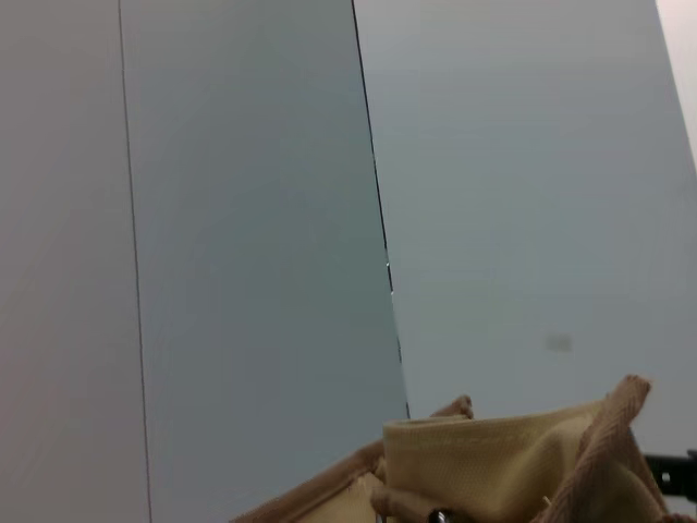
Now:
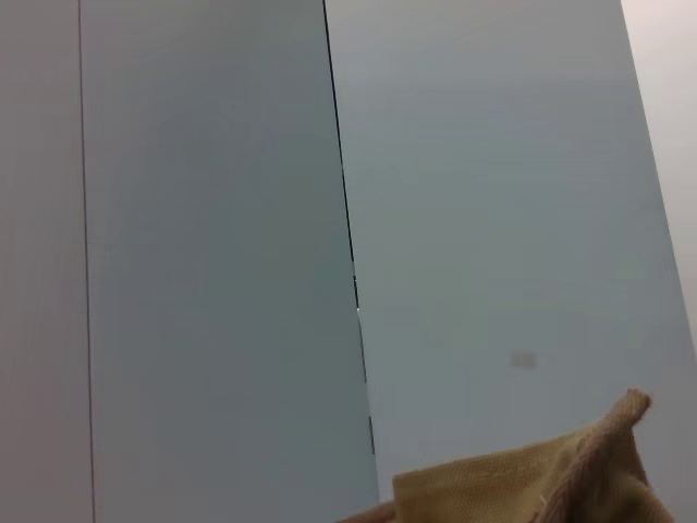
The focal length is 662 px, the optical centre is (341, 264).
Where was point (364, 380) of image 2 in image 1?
[400, 363]
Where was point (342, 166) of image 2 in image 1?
[373, 154]
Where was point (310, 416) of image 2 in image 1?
[349, 398]
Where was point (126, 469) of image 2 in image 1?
[178, 450]
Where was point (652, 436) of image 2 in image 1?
[686, 413]
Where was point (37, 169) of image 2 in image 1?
[85, 166]
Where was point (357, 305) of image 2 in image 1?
[391, 288]
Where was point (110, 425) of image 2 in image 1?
[162, 409]
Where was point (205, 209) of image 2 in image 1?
[243, 201]
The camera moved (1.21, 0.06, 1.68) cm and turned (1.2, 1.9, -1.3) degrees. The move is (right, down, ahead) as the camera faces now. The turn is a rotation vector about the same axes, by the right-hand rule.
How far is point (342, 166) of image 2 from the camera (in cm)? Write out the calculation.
Match in image 1: (373, 154)
Lens distortion: small
Corrected for the turn = (373, 154) rotated by (-1.2, -1.9, 1.3) degrees = (353, 169)
Shift in x = 353 - 342 = 11 px
Pixels from centre = 353 - 341 = 12 px
Depth = (focal length × move right - pixels from centre × move ahead) / shift = (662 × 1.21 - 12 × 1.68) / 11 = (801.02 - 20.16) / 11 = 780.86 / 11 = 71.0 cm
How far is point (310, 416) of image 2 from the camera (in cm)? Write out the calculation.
Match in image 1: (349, 398)
Lens distortion: small
Corrected for the turn = (349, 398) rotated by (-1.2, -1.9, 1.3) degrees = (324, 412)
Shift in x = 324 - 310 = 14 px
Pixels from centre = 324 - 341 = -17 px
Depth = (focal length × move right - pixels from centre × move ahead) / shift = (662 × 1.21 - (-17) × 1.68) / 14 = (801.02 - (-28.56)) / 14 = 829.58 / 14 = 59.3 cm
